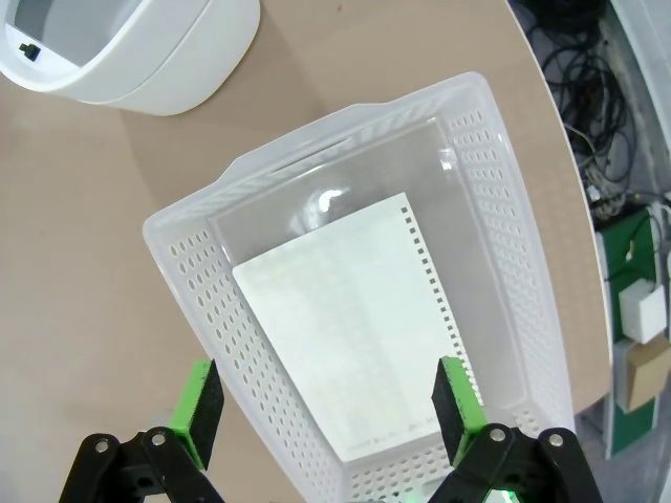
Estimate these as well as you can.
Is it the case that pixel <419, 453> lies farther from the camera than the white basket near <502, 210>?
yes

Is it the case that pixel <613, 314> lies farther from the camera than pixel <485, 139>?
yes

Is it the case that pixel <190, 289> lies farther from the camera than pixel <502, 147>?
yes

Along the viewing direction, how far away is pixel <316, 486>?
approx. 26.5 centimetres

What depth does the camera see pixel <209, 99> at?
approx. 25.5 centimetres

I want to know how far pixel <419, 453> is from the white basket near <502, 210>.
approx. 22.6 centimetres

